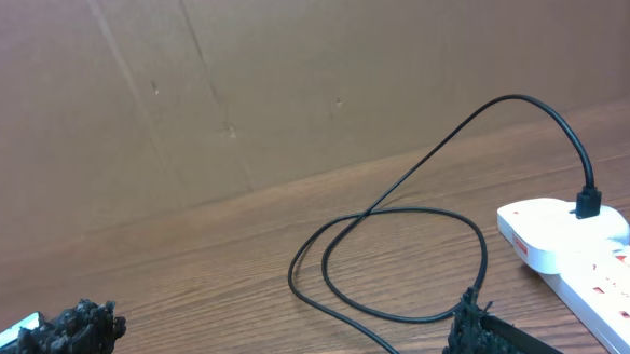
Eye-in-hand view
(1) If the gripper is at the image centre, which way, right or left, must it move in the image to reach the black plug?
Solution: right
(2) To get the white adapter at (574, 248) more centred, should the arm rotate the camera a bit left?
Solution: no
